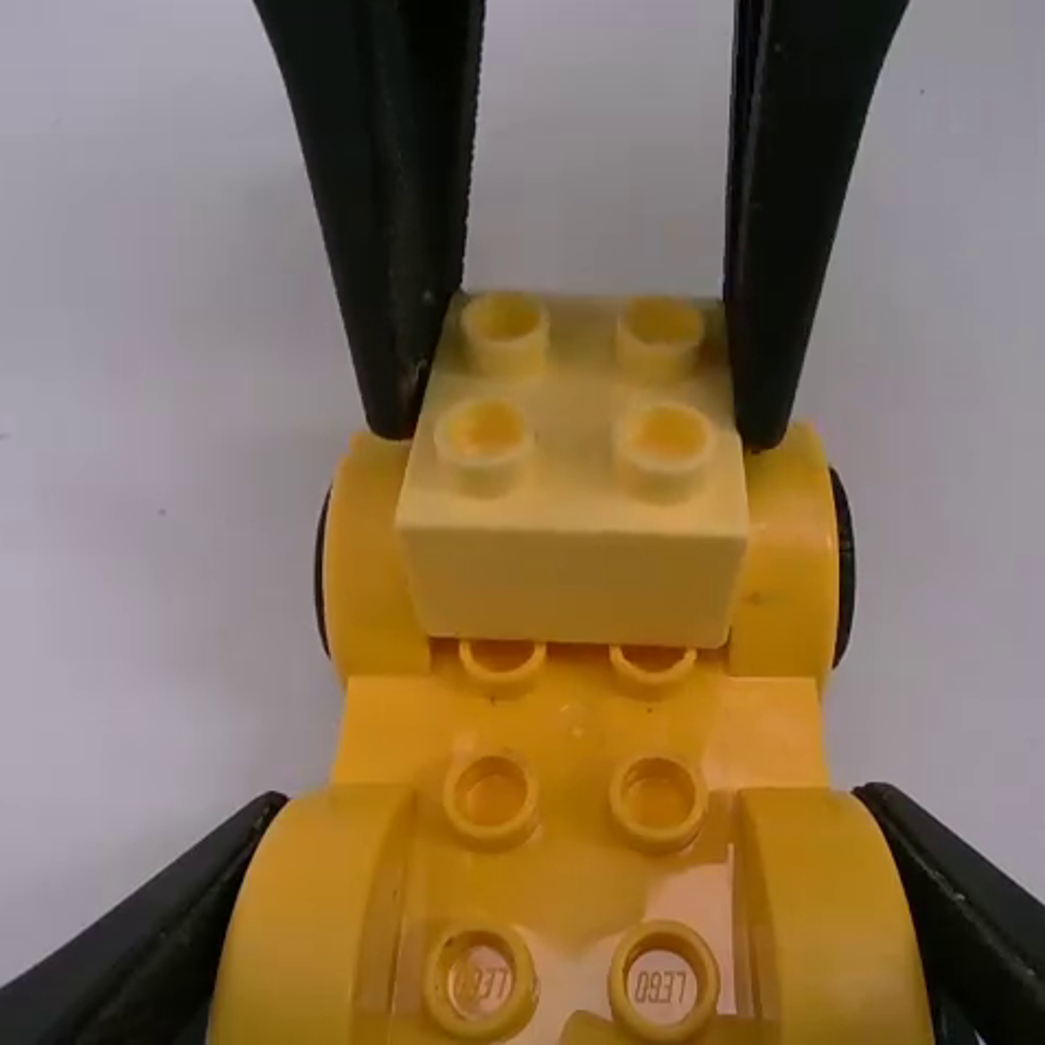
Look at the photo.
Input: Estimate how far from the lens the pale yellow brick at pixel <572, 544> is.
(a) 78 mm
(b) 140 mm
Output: (a)
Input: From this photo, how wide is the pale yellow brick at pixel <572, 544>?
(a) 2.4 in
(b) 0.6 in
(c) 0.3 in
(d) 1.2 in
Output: (d)
